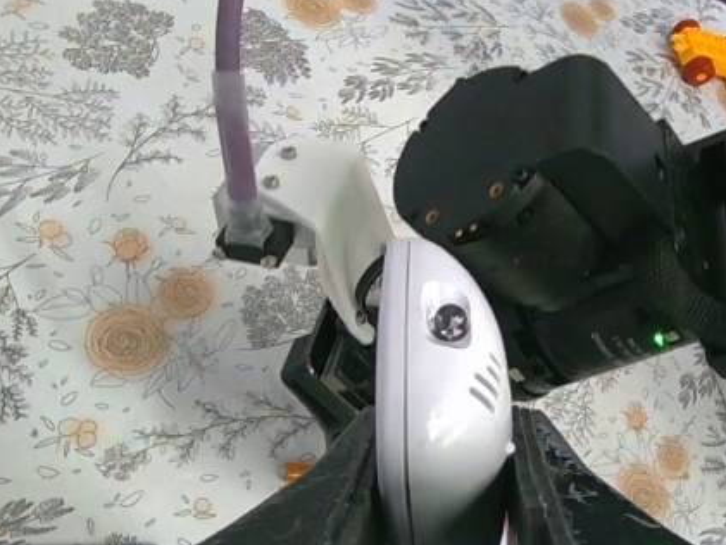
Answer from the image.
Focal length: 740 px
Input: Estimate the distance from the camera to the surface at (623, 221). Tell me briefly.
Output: Approximately 203 mm.
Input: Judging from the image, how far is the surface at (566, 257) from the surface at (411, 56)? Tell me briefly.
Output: Roughly 393 mm.
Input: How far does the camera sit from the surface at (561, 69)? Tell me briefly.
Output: Estimated at 196 mm.
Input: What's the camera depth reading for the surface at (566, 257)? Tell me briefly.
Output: I'd estimate 212 mm.
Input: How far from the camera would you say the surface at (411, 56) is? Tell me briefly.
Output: Roughly 571 mm.
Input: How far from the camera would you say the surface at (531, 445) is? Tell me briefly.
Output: Close to 116 mm.
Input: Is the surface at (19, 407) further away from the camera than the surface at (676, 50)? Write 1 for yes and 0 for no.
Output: 0
